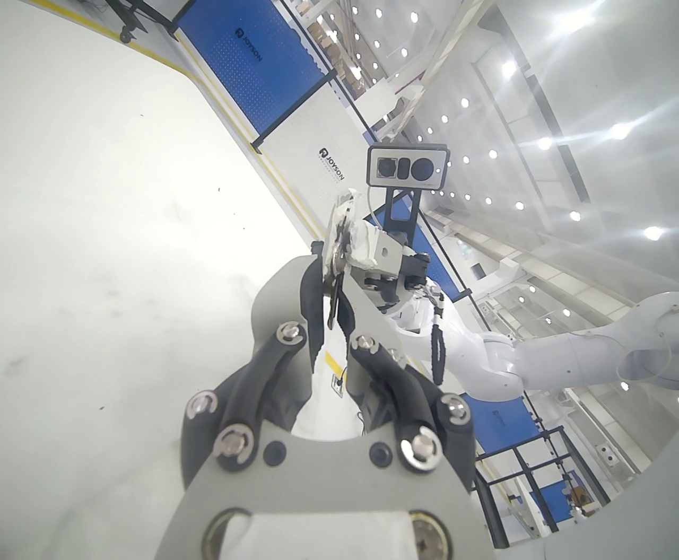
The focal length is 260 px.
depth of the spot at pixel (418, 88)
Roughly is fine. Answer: approx. 562 centimeters
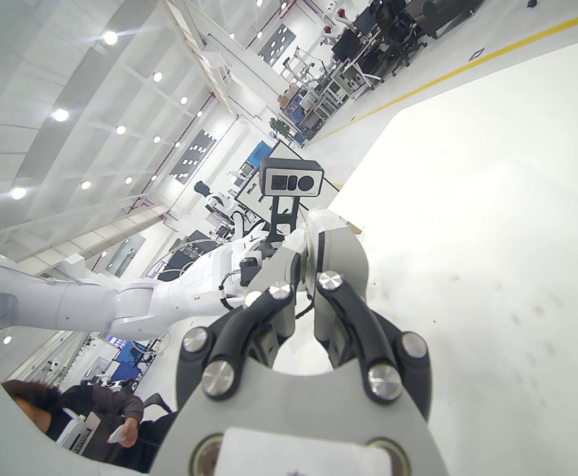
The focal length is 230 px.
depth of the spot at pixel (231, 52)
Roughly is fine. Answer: approx. 436 centimeters
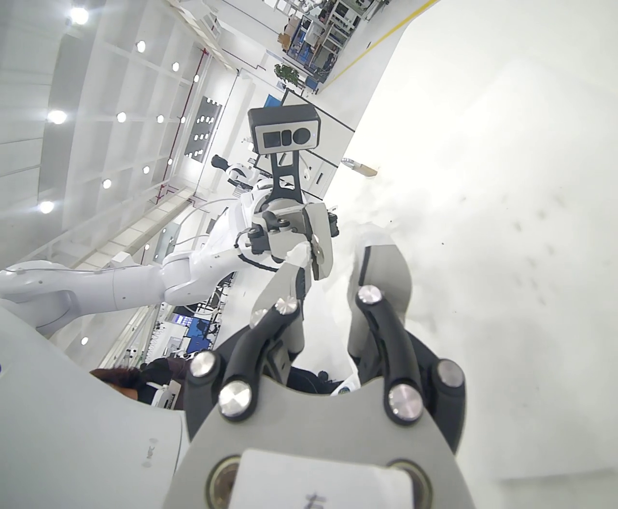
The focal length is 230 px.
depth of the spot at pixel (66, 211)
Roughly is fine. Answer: approx. 335 centimeters
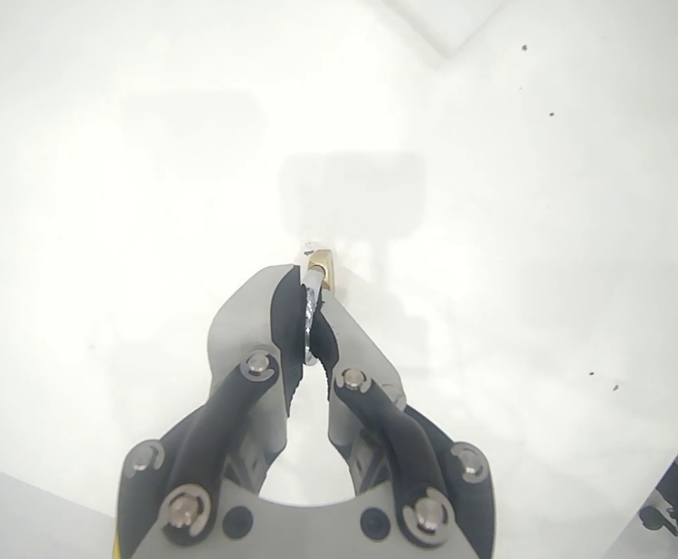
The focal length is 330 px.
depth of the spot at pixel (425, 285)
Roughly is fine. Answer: approx. 17 centimeters
